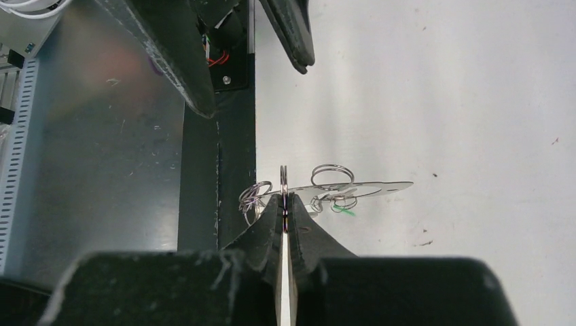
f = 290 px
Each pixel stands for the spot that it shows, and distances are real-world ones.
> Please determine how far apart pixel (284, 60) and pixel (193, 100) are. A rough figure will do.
~38 cm
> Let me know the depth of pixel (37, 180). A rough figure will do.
Looks like 53 cm.
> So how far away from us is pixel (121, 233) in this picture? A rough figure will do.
Estimated at 47 cm.
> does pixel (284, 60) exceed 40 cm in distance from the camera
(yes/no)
yes
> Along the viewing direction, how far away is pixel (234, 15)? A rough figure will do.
46 cm, roughly.
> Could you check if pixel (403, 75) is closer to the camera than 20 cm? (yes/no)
no
